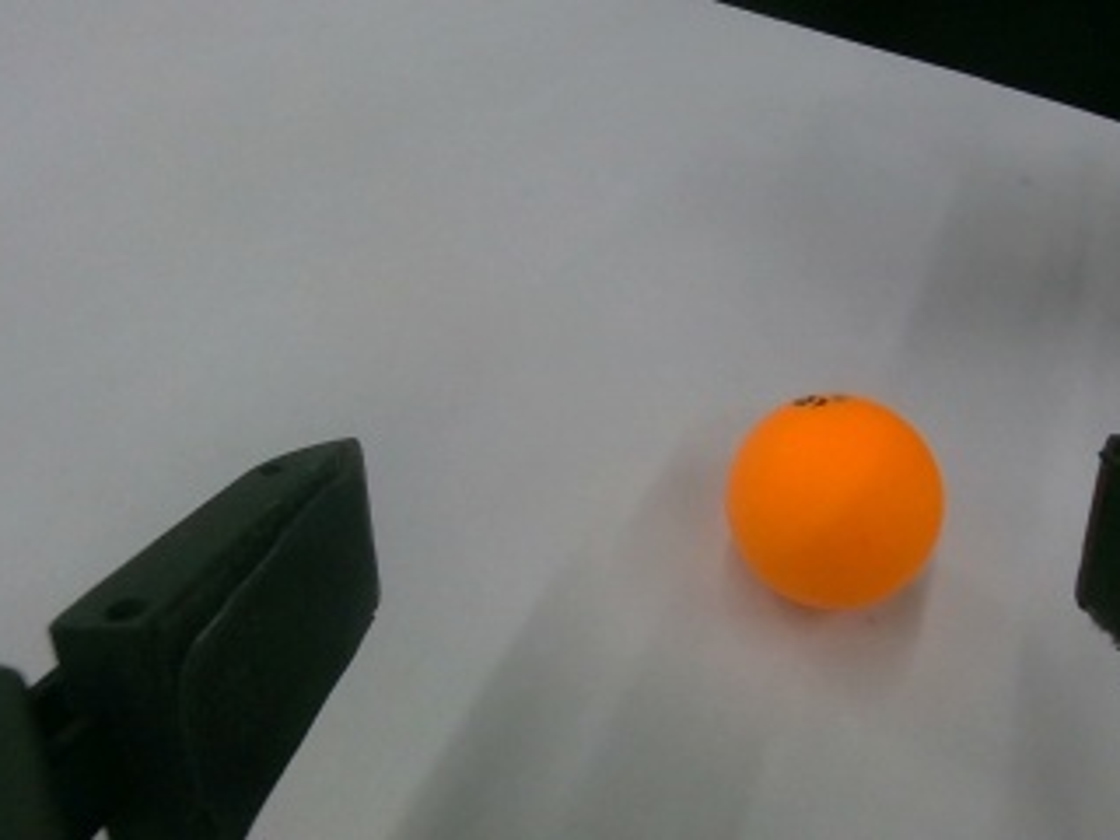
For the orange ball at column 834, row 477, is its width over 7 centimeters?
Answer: No.
